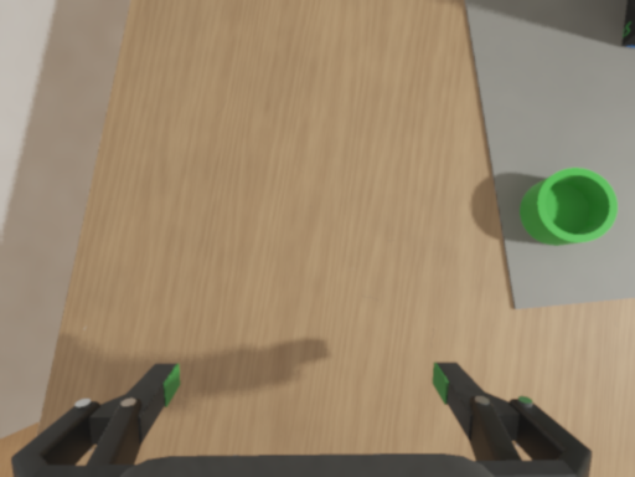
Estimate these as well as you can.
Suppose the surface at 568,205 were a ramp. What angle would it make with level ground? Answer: 0 degrees
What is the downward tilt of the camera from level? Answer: 82 degrees
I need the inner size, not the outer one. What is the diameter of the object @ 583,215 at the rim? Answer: 3.0 cm
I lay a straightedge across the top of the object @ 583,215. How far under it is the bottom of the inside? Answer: 1.7 cm
